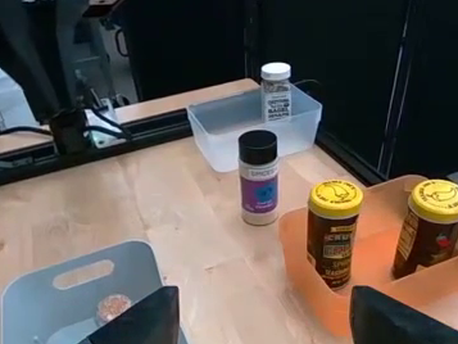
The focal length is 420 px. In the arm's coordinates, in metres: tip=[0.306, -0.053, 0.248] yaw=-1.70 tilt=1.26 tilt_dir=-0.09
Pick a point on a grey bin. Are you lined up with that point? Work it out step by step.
Grey bin: at (48, 312)
Where the gripper would land if it went straight down: below the image
Gap right in the image ≈ -0.211 m
Gap up in the image ≈ 0.189 m
Image right, in the arm's axes = (cos(yaw), sin(yaw)) = (cos(-1.70), sin(-1.70)) = (-0.129, -0.992)
Image up, in the arm's axes = (-sin(yaw), cos(yaw)) = (0.992, -0.129)
Move = gap right × image right + gap up × image up = -0.211 × (-0.129, -0.992) + 0.189 × (0.992, -0.129) = (0.215, 0.185) m
Target = tip + move = (0.306, -0.053) + (0.215, 0.185) = (0.521, 0.132) m
Distance to move = √(0.215² + 0.185²) = 0.284 m
Lined up (within 0.02 m)? 0.284 ≥ 0.02, so no
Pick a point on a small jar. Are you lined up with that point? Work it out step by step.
Small jar: at (438, 200)
Where the gripper would land if it went straight down: below the image
Gap right in the image ≈ 0.159 m
Gap up in the image ≈ 0.227 m
Image right, in the arm's axes = (cos(yaw), sin(yaw)) = (cos(-1.70), sin(-1.70)) = (-0.129, -0.992)
Image up, in the arm's axes = (-sin(yaw), cos(yaw)) = (0.992, -0.129)
Move = gap right × image right + gap up × image up = 0.159 × (-0.129, -0.992) + 0.227 × (0.992, -0.129) = (0.205, -0.187) m
Target = tip + move = (0.306, -0.053) + (0.205, -0.187) = (0.511, -0.240) m
Distance to move = √(0.205² + (-0.187)²) = 0.277 m
Lined up (within 0.02 m)? 0.277 ≥ 0.02, so no
